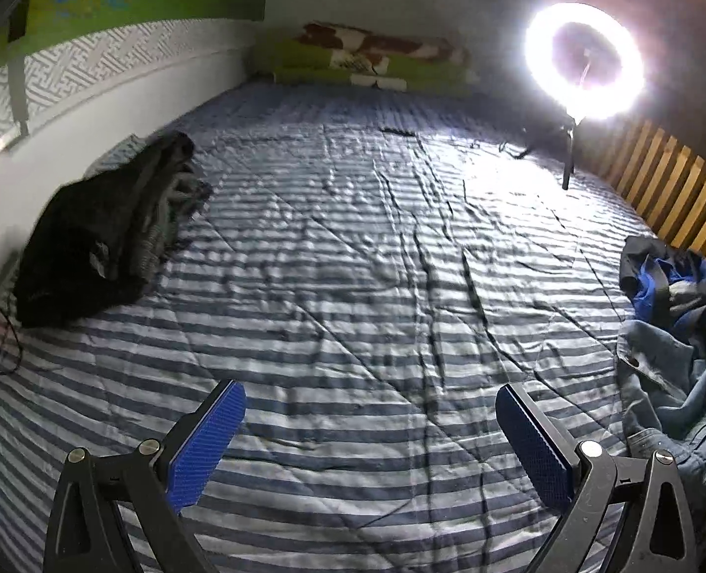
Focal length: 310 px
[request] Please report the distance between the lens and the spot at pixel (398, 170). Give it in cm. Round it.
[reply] 49
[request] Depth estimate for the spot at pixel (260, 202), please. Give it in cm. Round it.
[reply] 40
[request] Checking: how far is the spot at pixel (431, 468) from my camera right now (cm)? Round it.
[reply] 19
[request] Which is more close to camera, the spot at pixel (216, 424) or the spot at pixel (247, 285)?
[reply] spot at pixel (216, 424)
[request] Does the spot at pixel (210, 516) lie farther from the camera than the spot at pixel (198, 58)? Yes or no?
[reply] No.
